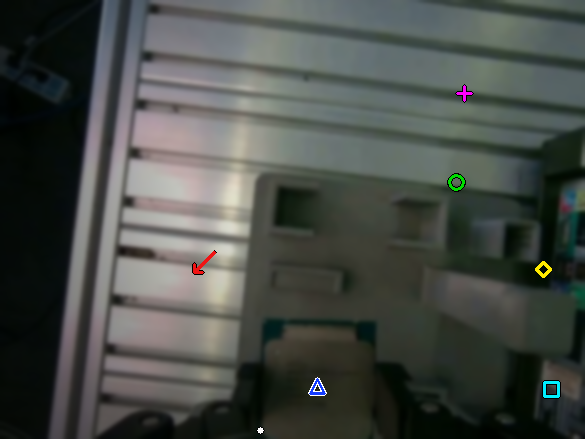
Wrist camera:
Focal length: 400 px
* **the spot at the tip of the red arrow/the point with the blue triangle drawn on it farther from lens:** the spot at the tip of the red arrow
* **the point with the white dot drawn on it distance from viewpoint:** 153 mm
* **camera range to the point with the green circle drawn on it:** 325 mm
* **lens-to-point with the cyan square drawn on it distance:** 293 mm
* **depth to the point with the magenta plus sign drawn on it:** 330 mm
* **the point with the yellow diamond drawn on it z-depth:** 307 mm
